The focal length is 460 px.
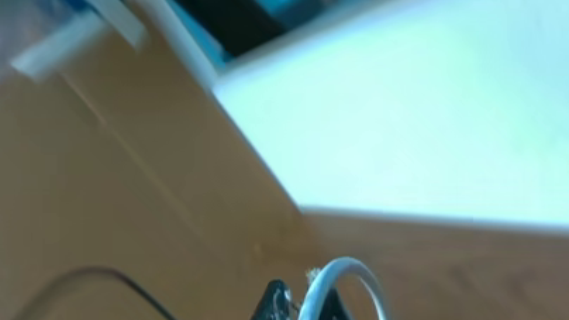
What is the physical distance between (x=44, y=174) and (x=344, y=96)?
562 millimetres

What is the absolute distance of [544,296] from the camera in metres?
0.543

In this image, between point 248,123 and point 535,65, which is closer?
point 535,65

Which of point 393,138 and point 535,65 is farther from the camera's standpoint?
point 393,138

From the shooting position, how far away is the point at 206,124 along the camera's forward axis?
100.3 cm

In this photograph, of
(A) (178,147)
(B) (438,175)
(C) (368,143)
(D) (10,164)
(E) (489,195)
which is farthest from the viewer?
(A) (178,147)

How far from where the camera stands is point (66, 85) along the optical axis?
859 mm

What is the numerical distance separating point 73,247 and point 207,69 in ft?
1.445

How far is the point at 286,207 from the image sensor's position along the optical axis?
3.615 ft

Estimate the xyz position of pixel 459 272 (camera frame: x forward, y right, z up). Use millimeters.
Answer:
(653, 252, -162)

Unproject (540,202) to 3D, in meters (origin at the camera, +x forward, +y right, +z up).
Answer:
(0.581, 0.328, -0.054)

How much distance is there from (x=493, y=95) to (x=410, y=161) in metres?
0.201

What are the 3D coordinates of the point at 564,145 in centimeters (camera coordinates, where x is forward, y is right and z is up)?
(50.4, 31.3, 1.6)

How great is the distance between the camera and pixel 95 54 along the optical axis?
88.4 centimetres

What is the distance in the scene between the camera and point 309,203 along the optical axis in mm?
1062

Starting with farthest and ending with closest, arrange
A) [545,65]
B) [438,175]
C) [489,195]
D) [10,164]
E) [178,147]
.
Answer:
[178,147]
[10,164]
[438,175]
[489,195]
[545,65]

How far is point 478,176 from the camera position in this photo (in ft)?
2.063

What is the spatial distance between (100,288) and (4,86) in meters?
0.410

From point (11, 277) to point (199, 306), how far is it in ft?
1.189

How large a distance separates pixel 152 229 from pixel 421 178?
0.546 metres

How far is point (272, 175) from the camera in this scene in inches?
42.83

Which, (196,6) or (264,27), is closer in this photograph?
(264,27)

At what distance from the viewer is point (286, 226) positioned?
3.549 ft
